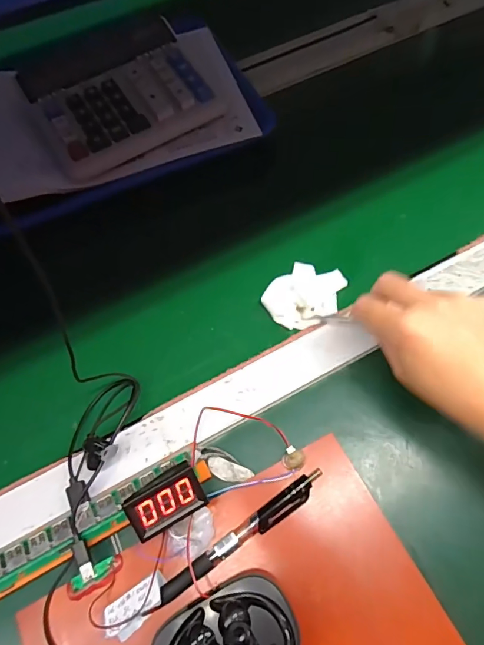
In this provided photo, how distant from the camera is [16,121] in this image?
0.436 m

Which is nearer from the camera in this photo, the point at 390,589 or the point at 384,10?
the point at 390,589

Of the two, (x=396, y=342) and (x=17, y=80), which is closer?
(x=396, y=342)

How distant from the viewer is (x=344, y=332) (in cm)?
36.9

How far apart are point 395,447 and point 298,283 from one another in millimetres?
161

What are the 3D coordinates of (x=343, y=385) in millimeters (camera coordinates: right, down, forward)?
(86, 54, 354)

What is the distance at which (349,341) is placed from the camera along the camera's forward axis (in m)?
0.366

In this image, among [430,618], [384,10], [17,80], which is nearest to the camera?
[430,618]

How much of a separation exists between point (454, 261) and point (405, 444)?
0.603 feet

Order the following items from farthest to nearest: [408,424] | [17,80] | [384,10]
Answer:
[384,10]
[17,80]
[408,424]

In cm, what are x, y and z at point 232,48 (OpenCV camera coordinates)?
(-1.4, -39.8, 60.7)

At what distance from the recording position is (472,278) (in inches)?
15.23

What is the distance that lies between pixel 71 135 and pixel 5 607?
417 millimetres

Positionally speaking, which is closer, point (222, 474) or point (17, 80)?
point (222, 474)

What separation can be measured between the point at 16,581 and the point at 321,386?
268 millimetres

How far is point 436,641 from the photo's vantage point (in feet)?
0.862

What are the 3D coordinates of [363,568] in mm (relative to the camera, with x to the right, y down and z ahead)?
(83, 169, 287)

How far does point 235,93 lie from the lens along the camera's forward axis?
0.465 meters

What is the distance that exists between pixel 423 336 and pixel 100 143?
35.6 centimetres

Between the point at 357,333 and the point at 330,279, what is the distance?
0.184 feet

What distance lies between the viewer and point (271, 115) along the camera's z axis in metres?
0.458

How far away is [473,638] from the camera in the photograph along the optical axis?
278mm

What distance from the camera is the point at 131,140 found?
430 millimetres
